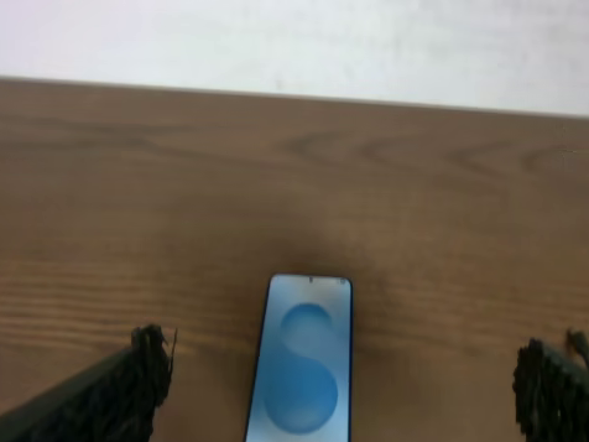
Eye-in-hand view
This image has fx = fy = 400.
Could you tell me the side and height adjustment to line the gripper up with the phone at [298, 412]? I need it in centimeters.
left: 3.1 centimetres, then down: 17.9 centimetres
In the approach direction, what's the distance between the fingertips and the phone at [298, 412]? I need it in centimeters.
around 12.9 centimetres
